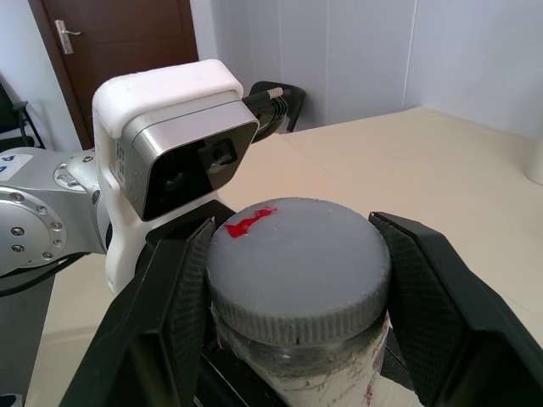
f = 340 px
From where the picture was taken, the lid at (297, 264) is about 80 millimeters away.
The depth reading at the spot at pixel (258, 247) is 87 millimeters.
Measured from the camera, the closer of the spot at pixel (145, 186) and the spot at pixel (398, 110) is the spot at pixel (145, 186).
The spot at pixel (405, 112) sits 761 millimeters from the camera.
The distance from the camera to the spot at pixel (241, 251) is 87 millimeters.
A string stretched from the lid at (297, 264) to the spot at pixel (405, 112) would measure 781 millimeters.
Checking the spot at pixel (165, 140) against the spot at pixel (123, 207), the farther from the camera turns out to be the spot at pixel (123, 207).
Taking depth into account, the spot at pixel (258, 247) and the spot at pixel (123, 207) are 56 millimeters apart.
